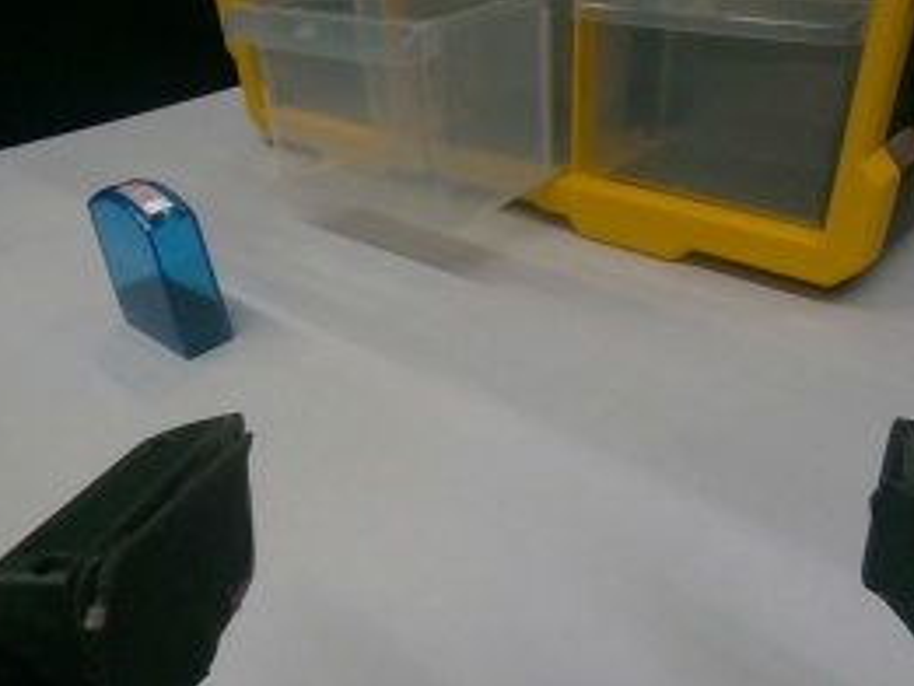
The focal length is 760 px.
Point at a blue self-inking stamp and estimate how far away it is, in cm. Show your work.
Pixel: (166, 285)
Opposite edges: (132, 183), (190, 356)
Apparent size = √((190 − 132)² + (356 − 183)²) = 182 px
Actual size ≈ 6.4 cm
Distance from the camera = focal length × actual size / apparent size = 760 × 6.4 / 182 = 26.7 cm
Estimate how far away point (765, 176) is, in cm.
29.6
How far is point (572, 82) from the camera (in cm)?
32.4
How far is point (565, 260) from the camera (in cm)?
33.9
